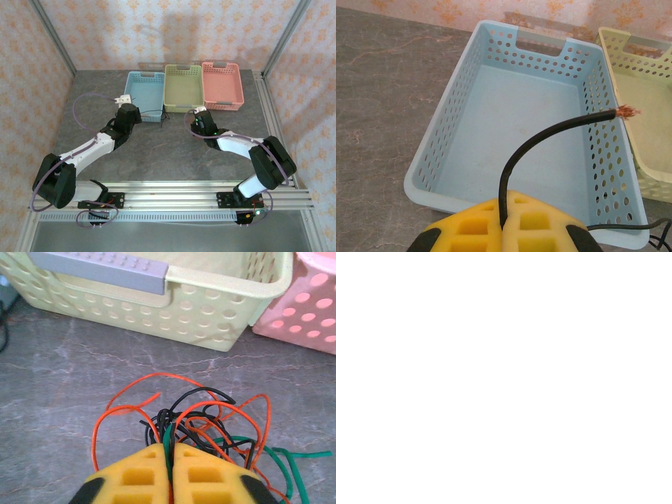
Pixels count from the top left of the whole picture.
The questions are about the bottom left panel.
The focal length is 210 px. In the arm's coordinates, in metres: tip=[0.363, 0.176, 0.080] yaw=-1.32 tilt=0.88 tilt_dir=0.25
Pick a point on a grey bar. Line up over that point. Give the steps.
Grey bar: at (99, 270)
Where the gripper would land: (170, 459)
Gap right in the image ≈ -0.038 m
Gap up in the image ≈ 0.091 m
Image right, in the arm's axes = (cos(yaw), sin(yaw)) = (cos(-1.32), sin(-1.32)) = (0.248, -0.969)
Image up, in the arm's axes = (-sin(yaw), cos(yaw)) = (0.969, 0.248)
Move = gap right × image right + gap up × image up = -0.038 × (0.248, -0.969) + 0.091 × (0.969, 0.248) = (0.079, 0.059) m
Target = tip + move = (0.363, 0.176) + (0.079, 0.059) = (0.442, 0.235) m
Length of the move = √(0.079² + 0.059²) = 0.099 m
Lined up already (within 0.02 m)? 0.099 ≥ 0.02, so no
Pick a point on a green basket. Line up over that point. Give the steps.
Green basket: at (210, 309)
Where the gripper would land: (170, 459)
Gap right in the image ≈ 0.026 m
Gap up in the image ≈ 0.087 m
Image right, in the arm's axes = (cos(yaw), sin(yaw)) = (cos(-1.32), sin(-1.32)) = (0.248, -0.969)
Image up, in the arm's axes = (-sin(yaw), cos(yaw)) = (0.969, 0.248)
Move = gap right × image right + gap up × image up = 0.026 × (0.248, -0.969) + 0.087 × (0.969, 0.248) = (0.091, -0.004) m
Target = tip + move = (0.363, 0.176) + (0.091, -0.004) = (0.454, 0.172) m
Length of the move = √(0.091² + (-0.004)²) = 0.091 m
Lined up already (within 0.02 m)? 0.091 ≥ 0.02, so no
